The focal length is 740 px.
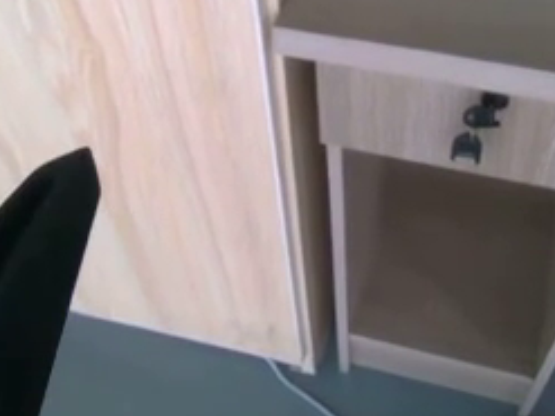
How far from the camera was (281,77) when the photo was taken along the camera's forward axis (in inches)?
23.17

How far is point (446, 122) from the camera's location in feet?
1.88

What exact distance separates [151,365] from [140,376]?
0.079 feet

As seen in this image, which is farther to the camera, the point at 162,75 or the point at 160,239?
the point at 160,239

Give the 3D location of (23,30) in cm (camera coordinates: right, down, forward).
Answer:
(-21.6, -15.1, 62.8)

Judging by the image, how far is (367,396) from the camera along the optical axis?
1088 millimetres

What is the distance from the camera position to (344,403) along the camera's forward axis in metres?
1.08

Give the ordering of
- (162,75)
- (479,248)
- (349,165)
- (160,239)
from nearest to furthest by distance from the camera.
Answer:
(162,75) < (349,165) < (160,239) < (479,248)

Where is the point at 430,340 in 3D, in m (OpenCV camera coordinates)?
(0.207, 0.180, 0.984)

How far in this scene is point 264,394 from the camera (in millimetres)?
1103

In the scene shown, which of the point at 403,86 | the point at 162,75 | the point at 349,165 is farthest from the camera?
the point at 349,165

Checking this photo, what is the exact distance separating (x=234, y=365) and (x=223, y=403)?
0.06 m

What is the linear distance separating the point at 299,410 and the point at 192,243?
383mm

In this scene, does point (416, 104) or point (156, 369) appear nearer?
point (416, 104)

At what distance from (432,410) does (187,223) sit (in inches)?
19.89

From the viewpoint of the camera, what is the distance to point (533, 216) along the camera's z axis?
3.566ft

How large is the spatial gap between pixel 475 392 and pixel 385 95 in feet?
2.06

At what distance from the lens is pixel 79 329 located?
3.908 feet

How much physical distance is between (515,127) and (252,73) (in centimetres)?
21.1

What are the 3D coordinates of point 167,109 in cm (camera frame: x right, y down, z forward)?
(-9.8, -8.8, 65.4)

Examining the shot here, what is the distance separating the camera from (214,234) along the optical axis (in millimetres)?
805

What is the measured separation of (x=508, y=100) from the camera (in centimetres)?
53.6

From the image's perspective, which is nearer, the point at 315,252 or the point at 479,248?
the point at 315,252
